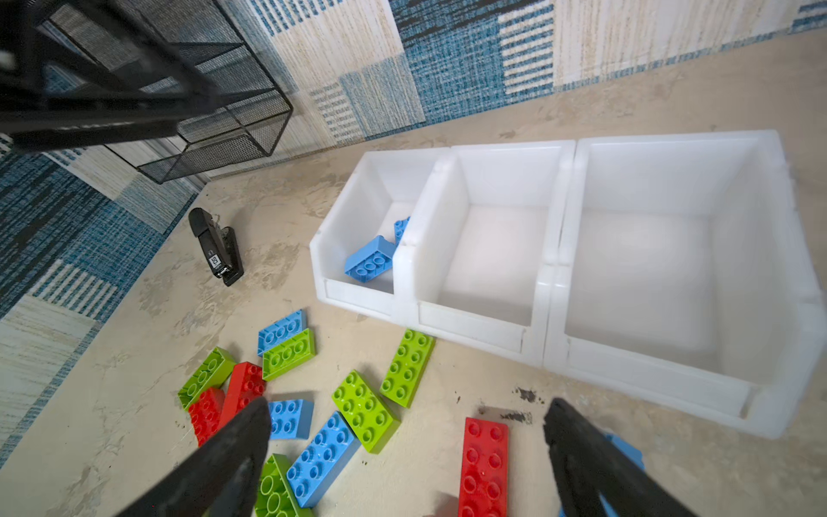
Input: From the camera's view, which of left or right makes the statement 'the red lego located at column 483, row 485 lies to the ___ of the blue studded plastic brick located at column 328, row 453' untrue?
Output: left
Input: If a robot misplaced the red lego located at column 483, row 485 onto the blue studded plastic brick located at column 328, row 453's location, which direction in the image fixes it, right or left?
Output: right
